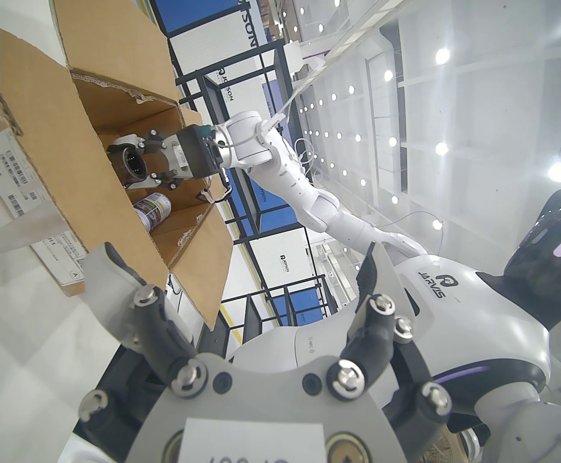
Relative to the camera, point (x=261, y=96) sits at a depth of 2663 millimeters.
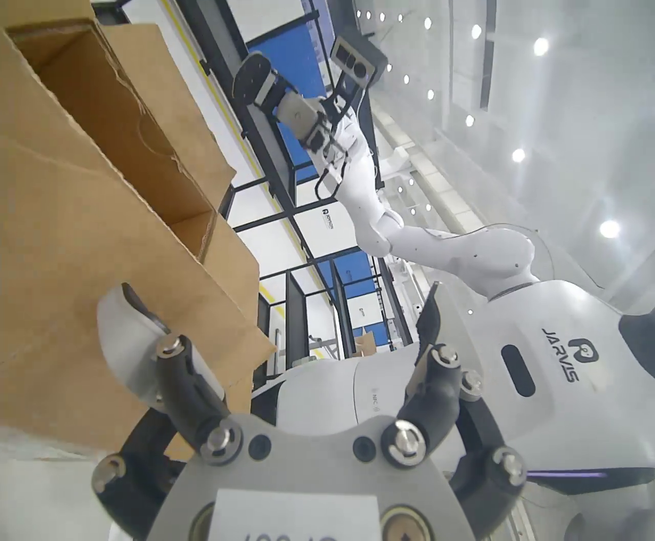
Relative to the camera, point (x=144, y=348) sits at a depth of 77 millimeters.
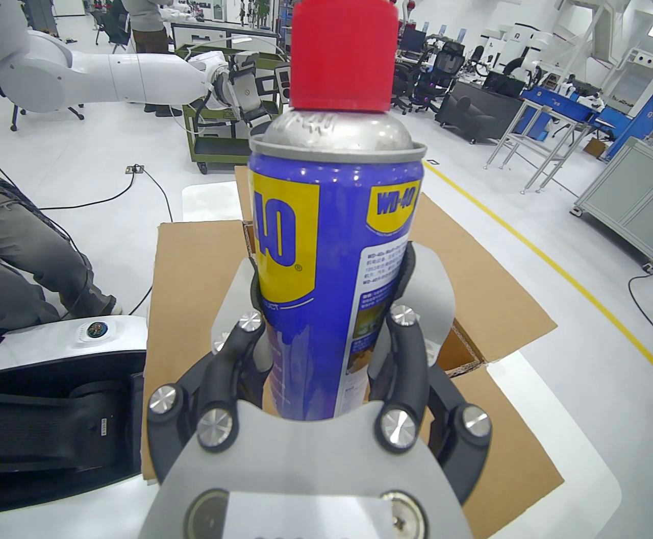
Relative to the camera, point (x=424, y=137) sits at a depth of 3389 millimeters.
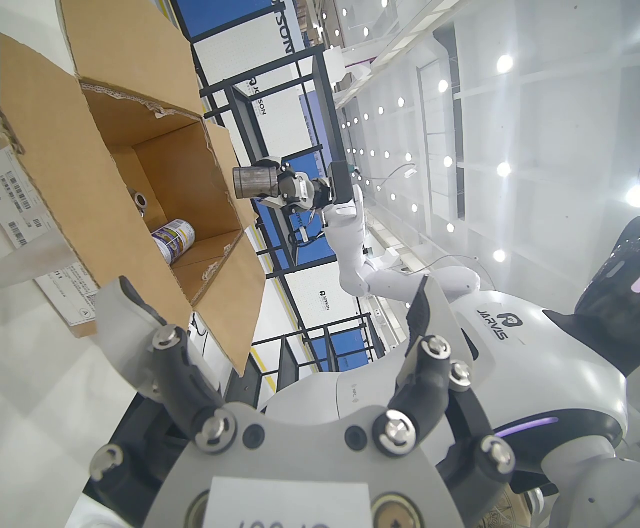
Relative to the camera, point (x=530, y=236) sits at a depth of 3835 millimeters.
